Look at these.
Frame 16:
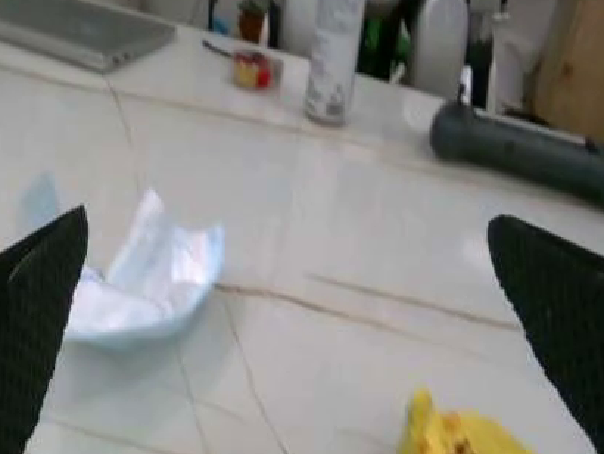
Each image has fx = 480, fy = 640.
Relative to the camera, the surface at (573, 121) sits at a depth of 1.902 m.
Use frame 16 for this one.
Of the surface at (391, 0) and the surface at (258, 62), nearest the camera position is the surface at (258, 62).
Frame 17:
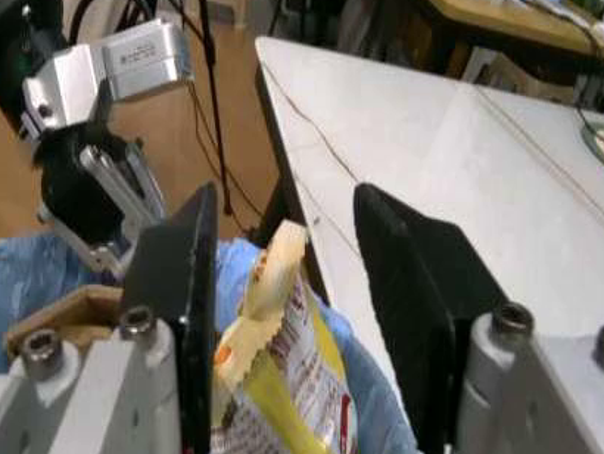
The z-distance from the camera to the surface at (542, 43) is 1.525 m.
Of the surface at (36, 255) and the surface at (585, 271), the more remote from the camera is the surface at (585, 271).
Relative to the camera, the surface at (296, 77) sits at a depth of 0.697 m.
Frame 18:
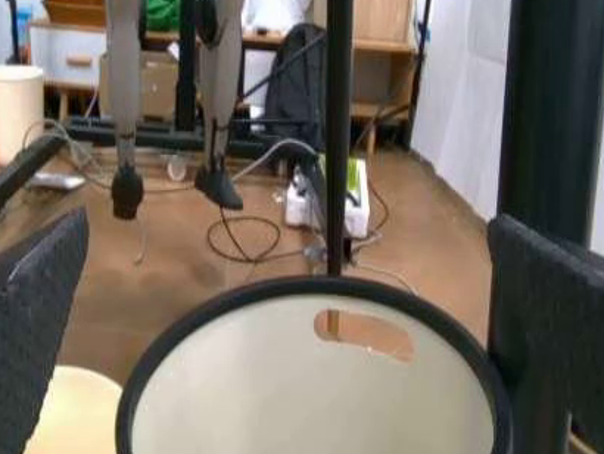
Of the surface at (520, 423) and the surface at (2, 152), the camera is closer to the surface at (520, 423).
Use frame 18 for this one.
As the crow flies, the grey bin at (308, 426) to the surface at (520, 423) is 0.187 m.
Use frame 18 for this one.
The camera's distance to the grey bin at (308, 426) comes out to 0.430 m.
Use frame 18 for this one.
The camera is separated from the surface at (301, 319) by 0.411 m.
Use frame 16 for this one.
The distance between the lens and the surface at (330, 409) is 0.293 m.
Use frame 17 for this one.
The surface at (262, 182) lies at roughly 1.960 m from the camera.
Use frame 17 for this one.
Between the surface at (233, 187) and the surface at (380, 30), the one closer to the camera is the surface at (233, 187).
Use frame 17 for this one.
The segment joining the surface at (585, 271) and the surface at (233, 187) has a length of 1.421 m.
